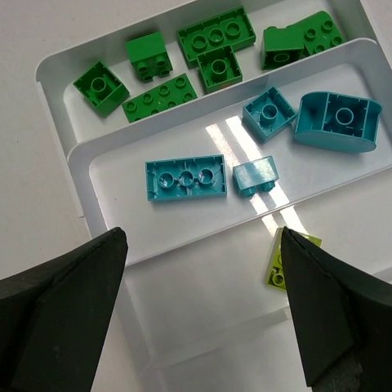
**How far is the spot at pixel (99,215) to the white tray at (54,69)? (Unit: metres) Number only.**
0.13

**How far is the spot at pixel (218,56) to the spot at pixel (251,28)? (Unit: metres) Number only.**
0.04

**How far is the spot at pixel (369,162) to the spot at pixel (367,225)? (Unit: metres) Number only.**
0.05

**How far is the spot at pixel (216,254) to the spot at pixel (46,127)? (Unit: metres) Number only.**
0.20

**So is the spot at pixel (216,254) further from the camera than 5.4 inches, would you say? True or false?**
True

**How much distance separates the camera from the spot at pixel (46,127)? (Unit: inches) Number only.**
12

